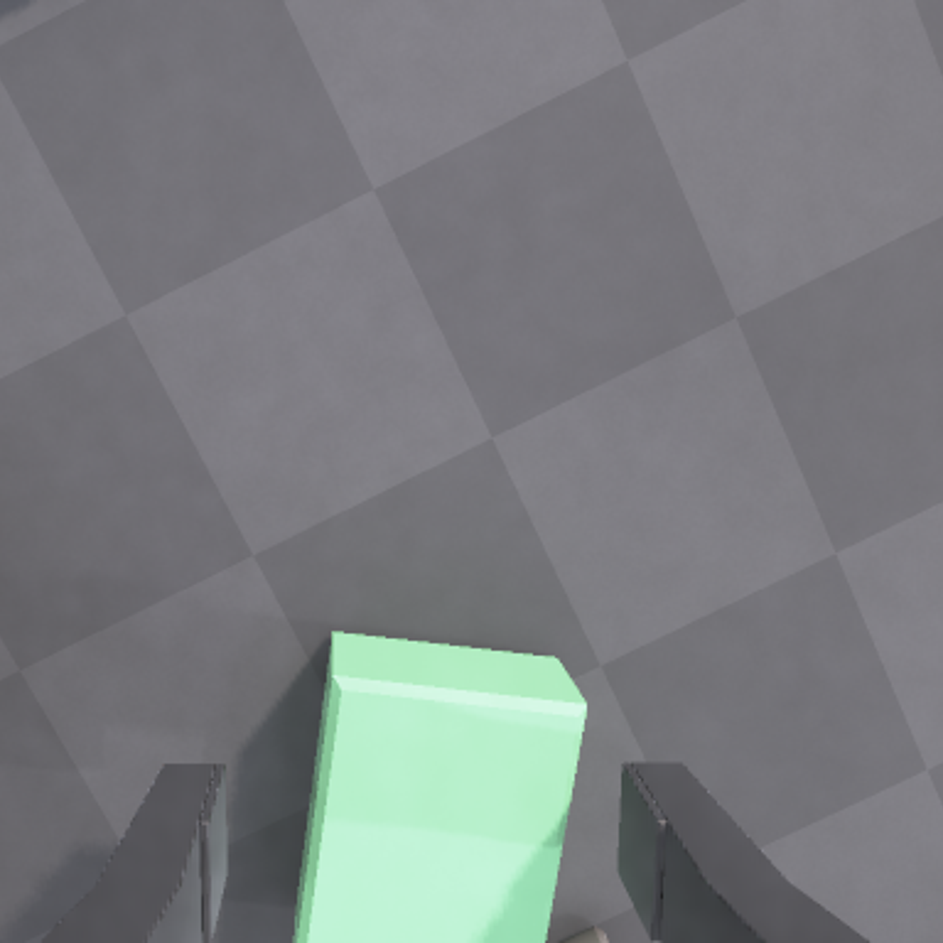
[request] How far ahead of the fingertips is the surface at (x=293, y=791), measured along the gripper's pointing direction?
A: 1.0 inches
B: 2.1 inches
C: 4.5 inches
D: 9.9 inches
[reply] A
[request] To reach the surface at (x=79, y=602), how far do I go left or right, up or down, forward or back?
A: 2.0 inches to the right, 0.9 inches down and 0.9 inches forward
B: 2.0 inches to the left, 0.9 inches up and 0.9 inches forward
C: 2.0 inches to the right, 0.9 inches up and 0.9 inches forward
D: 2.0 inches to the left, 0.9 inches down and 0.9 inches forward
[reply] B
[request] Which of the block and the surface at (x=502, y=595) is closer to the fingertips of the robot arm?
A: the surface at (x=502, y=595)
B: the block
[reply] B
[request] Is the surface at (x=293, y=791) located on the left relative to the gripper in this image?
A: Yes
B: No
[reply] A
